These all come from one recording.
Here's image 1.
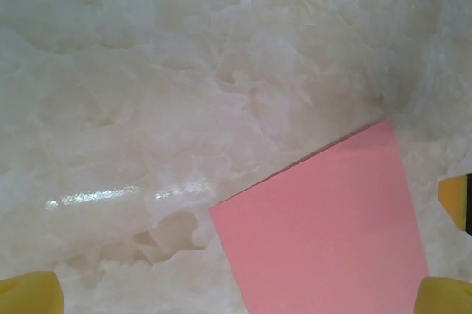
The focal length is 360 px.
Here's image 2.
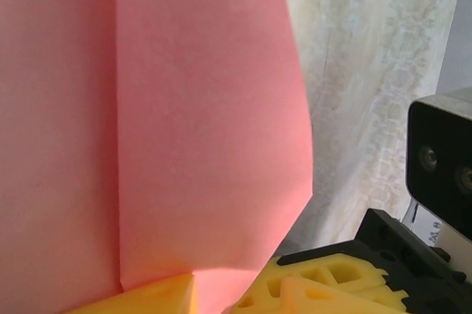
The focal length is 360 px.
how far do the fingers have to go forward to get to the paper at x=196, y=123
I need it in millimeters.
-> 6 mm
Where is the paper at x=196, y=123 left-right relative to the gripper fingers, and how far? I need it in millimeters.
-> 10 mm to the left
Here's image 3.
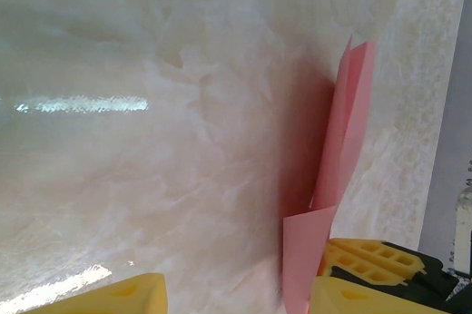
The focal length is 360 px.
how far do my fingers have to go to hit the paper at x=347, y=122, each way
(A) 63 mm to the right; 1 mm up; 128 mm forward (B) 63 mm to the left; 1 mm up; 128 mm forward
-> A
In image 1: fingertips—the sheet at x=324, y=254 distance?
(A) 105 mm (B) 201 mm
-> B
